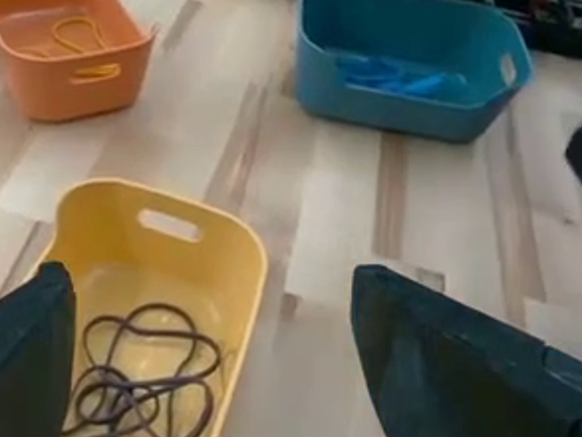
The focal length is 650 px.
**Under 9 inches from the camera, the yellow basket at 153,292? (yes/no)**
No.

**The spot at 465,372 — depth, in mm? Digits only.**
81

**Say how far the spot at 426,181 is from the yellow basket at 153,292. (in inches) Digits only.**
8

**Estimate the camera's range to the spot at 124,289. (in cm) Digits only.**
33

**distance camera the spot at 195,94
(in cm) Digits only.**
46

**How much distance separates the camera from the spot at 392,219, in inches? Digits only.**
16

